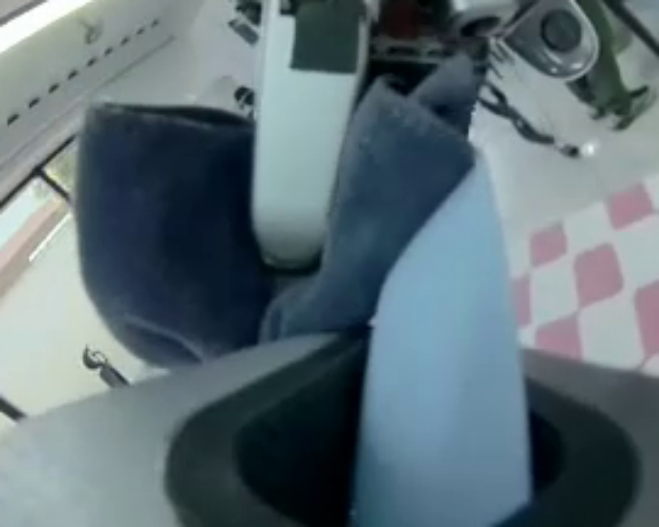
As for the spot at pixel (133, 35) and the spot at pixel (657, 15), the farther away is the spot at pixel (133, 35).
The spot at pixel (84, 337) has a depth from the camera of 9.8ft.
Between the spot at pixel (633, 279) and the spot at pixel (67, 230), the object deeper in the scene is the spot at pixel (67, 230).
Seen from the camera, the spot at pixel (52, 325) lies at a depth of 9.4ft.
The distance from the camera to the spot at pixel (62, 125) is 9.7ft.
